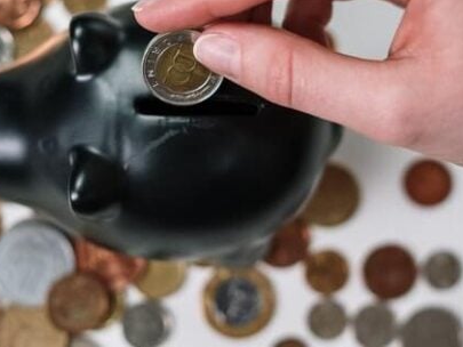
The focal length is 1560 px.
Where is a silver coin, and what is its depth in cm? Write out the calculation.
Location: (32, 261)
Edge pixels: (9, 300), (53, 226)
Size in the image = √((53 - 9)² + (300 - 226)²) = 86 px
Physical size ≈ 3.1 cm
Distance from the camera = focal length · physical size / size in the image = 1560 · 3.1 / 86 = 56.2 cm
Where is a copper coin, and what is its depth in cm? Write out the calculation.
Location: (109, 264)
Edge pixels: (76, 250), (138, 276)
Size in the image = √((138 - 76)² + (276 - 250)²) = 67 px
Physical size ≈ 2.4 cm
Distance from the camera = focal length · physical size / size in the image = 1560 · 2.4 / 67 = 55.9 cm
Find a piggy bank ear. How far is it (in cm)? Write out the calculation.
Location: (94, 42)
Edge pixels: (85, 75), (101, 14)
Size in the image = √((101 - 85)² + (75 - 14)²) = 63 px
Physical size ≈ 1.9 cm
Distance from the camera = focal length · physical size / size in the image = 1560 · 1.9 / 63 = 47.0 cm
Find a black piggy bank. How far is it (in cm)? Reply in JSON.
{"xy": [144, 150], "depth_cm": 45.8}
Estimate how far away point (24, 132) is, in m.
0.477
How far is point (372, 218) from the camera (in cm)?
55.3
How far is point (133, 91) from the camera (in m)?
0.459
